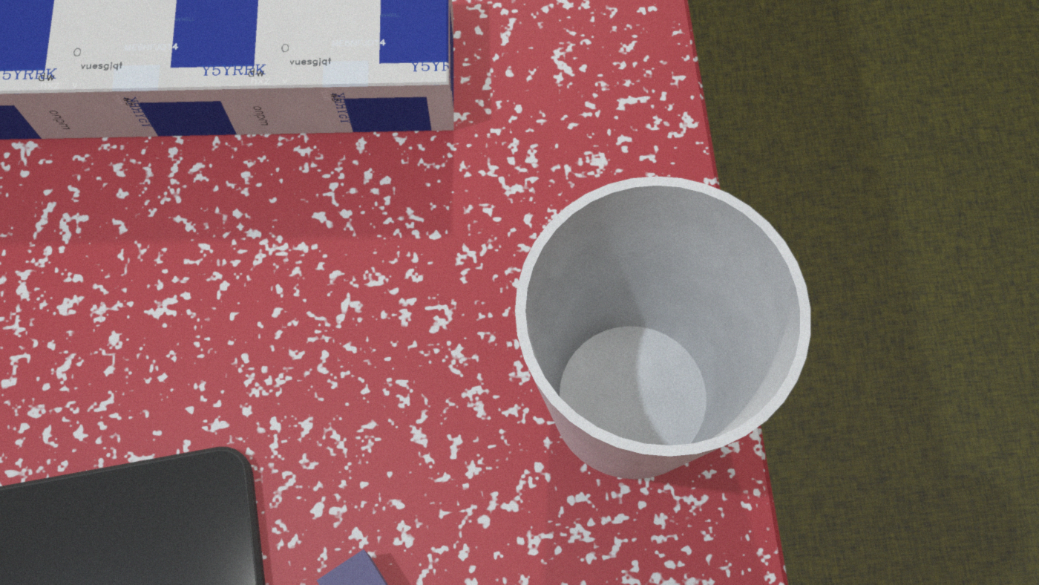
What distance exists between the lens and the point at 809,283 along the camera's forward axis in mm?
1437

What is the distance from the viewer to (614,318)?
1.414ft

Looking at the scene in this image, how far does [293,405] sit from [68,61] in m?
0.15

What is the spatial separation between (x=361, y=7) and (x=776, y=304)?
0.658 feet

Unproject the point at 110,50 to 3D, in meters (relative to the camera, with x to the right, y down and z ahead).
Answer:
(-0.154, -0.091, 0.441)

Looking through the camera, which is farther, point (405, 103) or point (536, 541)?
point (405, 103)

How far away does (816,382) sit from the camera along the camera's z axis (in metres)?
1.39

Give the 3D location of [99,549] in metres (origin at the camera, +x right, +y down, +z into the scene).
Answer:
(-0.146, 0.089, 0.407)

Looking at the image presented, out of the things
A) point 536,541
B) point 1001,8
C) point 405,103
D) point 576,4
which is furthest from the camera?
point 1001,8

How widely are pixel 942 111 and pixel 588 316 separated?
1242 mm

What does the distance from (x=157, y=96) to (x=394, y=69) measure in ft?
0.29

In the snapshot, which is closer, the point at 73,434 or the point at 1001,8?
the point at 73,434

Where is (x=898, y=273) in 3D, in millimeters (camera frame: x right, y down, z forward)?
(467, -23, 1441)

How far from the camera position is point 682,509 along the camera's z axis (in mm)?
419

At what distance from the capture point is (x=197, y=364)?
438 millimetres

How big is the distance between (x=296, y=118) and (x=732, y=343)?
7.54 inches

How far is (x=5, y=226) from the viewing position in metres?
0.46

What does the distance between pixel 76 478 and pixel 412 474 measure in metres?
0.12

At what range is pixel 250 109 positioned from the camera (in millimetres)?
451

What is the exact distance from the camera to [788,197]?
1477 millimetres

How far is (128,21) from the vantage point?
445 millimetres

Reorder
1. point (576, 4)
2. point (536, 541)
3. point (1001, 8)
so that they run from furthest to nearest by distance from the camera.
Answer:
point (1001, 8), point (576, 4), point (536, 541)
